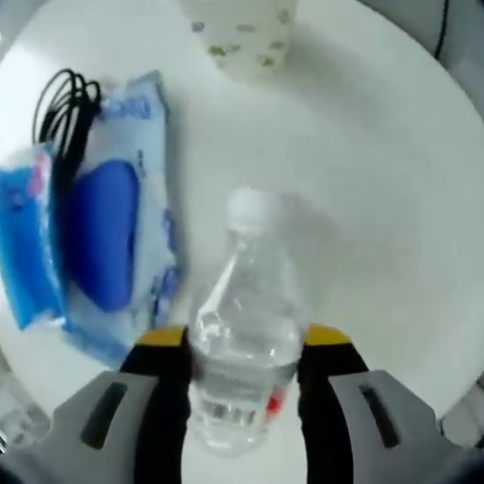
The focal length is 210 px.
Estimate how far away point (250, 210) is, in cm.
12.2
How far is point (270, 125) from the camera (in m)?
0.116
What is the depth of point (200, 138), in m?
0.122
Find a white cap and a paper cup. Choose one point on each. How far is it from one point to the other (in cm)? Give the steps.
White cap: pixel (254, 211), depth ≈ 12.2 cm
Paper cup: pixel (252, 54), depth ≈ 8.4 cm
Offset in the image plane ≈ 8.3 cm
Depth offset = 12.2 − 8.4 = 3.8 cm
Total distance = √(offset in the image plane² + depth offset²) = √(8.3² + 3.8²) = 9.1 cm
